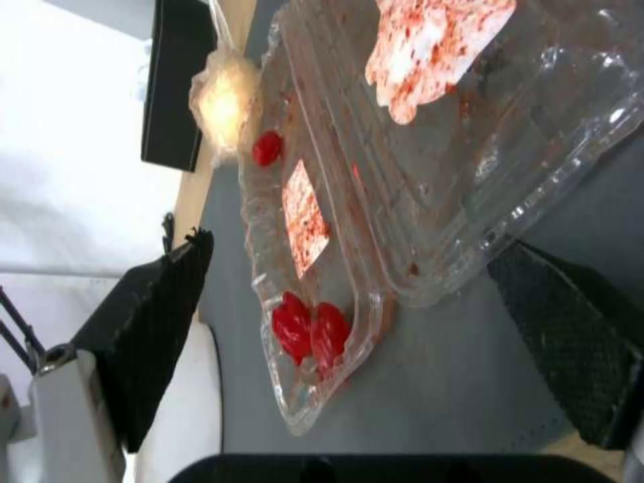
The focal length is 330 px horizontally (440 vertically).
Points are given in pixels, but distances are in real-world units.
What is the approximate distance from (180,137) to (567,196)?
2.016 ft

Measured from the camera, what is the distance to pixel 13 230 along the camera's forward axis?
0.749 m

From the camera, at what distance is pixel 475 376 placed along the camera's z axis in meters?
0.134

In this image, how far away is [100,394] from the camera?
0.233 feet

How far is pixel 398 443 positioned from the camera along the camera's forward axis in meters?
0.166

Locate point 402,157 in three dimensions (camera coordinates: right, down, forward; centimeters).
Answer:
(4.2, -3.2, 17.2)

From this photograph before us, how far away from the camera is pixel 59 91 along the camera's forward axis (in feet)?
1.995

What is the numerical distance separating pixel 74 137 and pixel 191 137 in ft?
0.900

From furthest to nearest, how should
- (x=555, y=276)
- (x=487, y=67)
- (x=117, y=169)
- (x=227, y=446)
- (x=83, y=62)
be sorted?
(x=117, y=169) → (x=83, y=62) → (x=227, y=446) → (x=487, y=67) → (x=555, y=276)

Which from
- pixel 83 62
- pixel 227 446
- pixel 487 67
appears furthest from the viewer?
pixel 83 62

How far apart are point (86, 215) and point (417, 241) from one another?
88.3 centimetres

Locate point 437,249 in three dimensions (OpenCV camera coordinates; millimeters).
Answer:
(53, 4, 151)

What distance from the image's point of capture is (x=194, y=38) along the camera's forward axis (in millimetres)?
520

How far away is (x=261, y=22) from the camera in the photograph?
0.360 meters

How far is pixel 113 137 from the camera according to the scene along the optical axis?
0.692m

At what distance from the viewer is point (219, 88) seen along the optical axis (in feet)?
1.038

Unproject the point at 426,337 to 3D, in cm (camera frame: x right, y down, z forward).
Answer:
(4.9, 3.5, 15.5)

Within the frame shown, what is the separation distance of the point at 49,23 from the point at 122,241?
1.401 ft

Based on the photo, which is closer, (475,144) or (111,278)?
(475,144)

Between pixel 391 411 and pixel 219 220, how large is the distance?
1.144 ft

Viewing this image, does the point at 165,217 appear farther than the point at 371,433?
Yes

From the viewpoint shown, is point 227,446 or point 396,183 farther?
point 227,446

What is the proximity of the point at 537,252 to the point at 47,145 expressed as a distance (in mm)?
856
